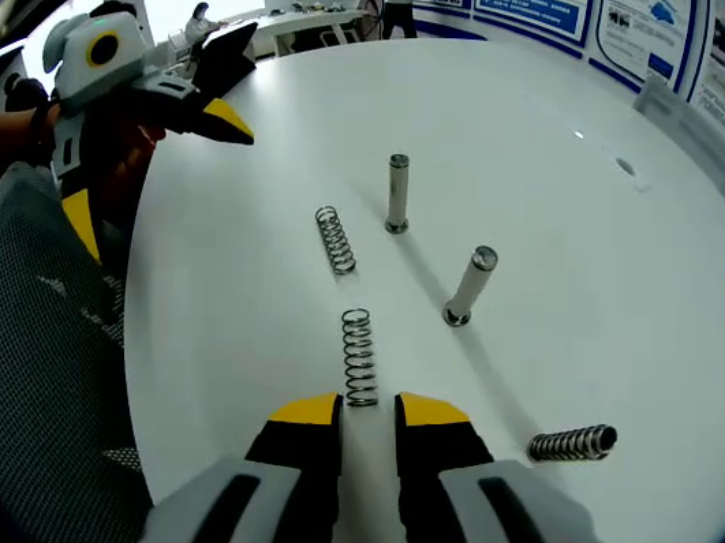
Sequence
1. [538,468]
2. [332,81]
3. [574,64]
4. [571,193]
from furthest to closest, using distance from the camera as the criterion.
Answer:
[574,64], [332,81], [571,193], [538,468]

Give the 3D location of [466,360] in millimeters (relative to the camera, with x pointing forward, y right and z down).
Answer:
(149, 58, 51)

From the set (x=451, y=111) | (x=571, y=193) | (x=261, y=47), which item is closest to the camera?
(x=571, y=193)

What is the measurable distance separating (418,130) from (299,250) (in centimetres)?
19.6

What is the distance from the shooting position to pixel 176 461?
0.116 m

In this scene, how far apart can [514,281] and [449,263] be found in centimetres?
4.7

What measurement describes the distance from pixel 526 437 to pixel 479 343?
0.064 metres

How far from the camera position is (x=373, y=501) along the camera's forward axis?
0.359 ft

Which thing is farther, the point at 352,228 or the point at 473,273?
the point at 352,228

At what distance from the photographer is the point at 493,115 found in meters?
0.313

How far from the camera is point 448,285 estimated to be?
0.580ft

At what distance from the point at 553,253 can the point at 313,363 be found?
188mm

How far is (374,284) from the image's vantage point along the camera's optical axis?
0.180 meters

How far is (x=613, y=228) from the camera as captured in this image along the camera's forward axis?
7.81 inches

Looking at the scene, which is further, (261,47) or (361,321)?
(261,47)

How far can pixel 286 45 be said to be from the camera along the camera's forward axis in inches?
86.05

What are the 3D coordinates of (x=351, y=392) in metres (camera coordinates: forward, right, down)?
(0.143, -0.006, 0.064)

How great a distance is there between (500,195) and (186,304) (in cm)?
26.3

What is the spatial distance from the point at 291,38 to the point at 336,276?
2.734m

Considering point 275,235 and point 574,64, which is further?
point 574,64

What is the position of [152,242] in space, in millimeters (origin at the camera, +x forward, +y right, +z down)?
(212, -193, -24)

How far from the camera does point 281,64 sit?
0.494 meters

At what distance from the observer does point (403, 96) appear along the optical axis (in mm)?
344
